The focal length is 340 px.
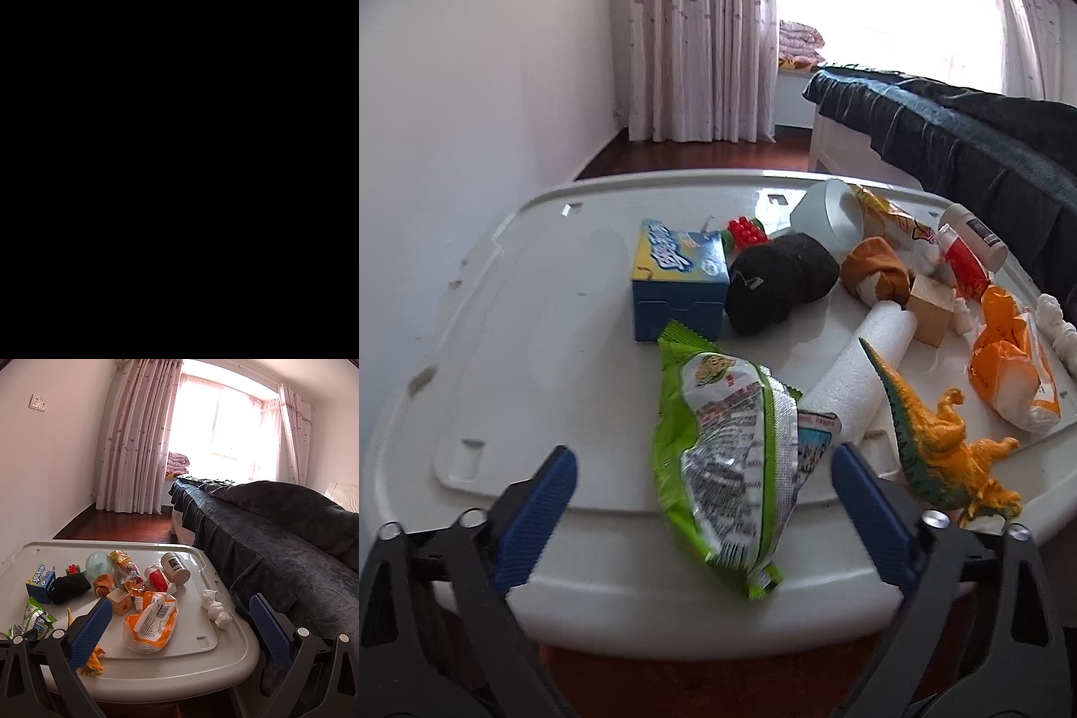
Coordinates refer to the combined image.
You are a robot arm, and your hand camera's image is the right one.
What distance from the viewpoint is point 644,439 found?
0.451 ft

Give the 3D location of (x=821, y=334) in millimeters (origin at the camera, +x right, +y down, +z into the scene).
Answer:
(52, -13, 165)

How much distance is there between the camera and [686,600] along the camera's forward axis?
10.1cm

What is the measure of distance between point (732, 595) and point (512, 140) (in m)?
0.96

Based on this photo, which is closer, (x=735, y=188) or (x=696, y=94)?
(x=735, y=188)

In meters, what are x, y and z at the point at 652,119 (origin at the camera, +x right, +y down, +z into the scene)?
(-0.337, -1.279, 1.461)

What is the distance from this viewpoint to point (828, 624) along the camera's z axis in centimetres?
9.4

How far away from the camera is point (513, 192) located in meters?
0.65

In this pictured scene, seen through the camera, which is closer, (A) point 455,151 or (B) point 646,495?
(B) point 646,495

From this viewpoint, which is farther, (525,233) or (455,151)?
(455,151)

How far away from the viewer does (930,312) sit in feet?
0.51

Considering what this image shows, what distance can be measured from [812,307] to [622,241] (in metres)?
0.13

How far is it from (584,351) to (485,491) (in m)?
0.09

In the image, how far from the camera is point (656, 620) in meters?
0.10

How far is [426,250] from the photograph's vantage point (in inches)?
15.84

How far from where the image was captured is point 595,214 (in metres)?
0.23

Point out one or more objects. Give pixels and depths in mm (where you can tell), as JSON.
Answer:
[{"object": "blue box", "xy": [679, 277]}, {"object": "white lid-topped table", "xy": [549, 353], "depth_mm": 161}]

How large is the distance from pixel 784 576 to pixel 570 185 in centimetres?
31.6
